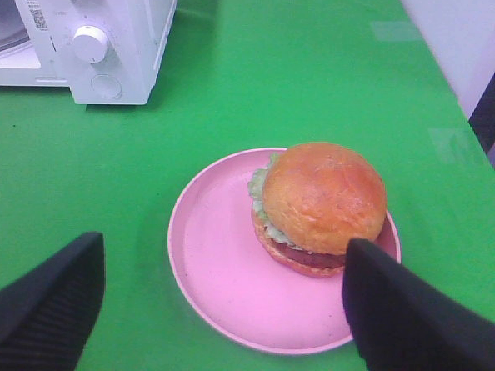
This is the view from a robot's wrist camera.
* **horizontal and vertical gripper correction for the pink plate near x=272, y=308:** right 4 cm; down 17 cm
* **the burger distance from fingertips:** 21 cm
* **finger-to-microwave oven gap:** 38 cm
* **the pink plate depth (from camera):** 35 cm
